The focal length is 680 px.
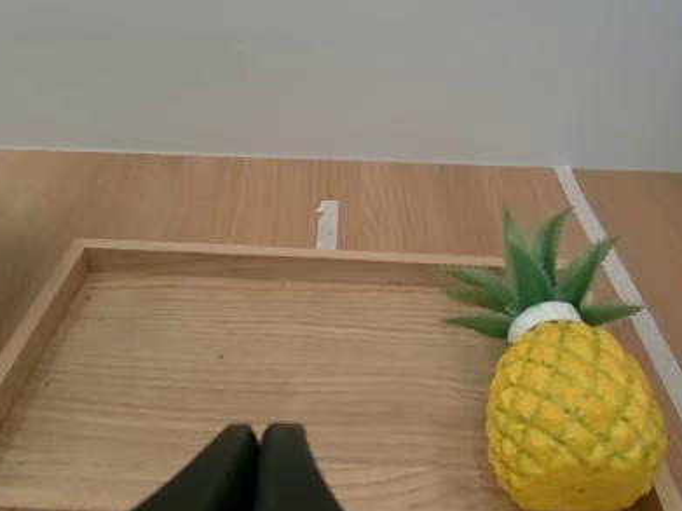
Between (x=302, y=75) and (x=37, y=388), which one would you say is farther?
(x=302, y=75)

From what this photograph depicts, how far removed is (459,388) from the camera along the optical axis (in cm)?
29.2

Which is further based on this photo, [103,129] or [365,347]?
[103,129]

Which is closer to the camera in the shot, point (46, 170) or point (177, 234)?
point (177, 234)

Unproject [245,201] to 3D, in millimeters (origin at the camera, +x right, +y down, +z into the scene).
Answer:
(-62, -35, 435)

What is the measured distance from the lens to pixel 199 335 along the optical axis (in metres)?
0.314

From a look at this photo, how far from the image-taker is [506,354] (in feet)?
0.811

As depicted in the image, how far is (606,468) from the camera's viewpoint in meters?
0.205

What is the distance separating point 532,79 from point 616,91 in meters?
0.058

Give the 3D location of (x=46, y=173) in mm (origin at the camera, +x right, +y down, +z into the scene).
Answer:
(-200, -56, 458)

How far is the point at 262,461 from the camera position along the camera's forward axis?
0.103 meters

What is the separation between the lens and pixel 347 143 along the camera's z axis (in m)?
0.479

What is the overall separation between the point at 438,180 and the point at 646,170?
0.506 feet

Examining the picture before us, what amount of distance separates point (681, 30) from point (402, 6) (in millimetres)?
178

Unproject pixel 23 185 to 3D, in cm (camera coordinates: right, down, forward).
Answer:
(-20.9, -4.6, 44.3)

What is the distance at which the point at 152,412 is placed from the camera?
27.5 cm

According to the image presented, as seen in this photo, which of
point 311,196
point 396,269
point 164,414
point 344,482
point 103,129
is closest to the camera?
point 344,482

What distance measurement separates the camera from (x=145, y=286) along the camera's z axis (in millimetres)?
343

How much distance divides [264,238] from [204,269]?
60 mm

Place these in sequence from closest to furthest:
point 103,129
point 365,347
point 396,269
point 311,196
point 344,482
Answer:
point 344,482 → point 365,347 → point 396,269 → point 311,196 → point 103,129

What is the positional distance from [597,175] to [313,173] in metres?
0.201

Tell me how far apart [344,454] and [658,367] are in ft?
0.529

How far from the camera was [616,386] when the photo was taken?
0.215 meters
